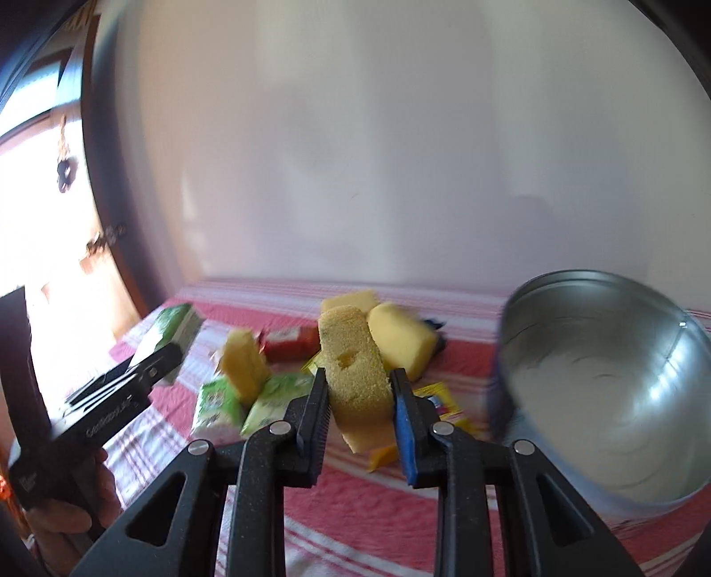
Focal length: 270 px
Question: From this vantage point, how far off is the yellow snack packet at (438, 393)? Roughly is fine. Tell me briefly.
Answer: 0.19 meters from the camera.

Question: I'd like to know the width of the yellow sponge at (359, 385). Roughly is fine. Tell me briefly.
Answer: Around 0.02 meters, I'd say.

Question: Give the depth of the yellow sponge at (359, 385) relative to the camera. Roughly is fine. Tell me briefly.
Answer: 0.10 meters or so.

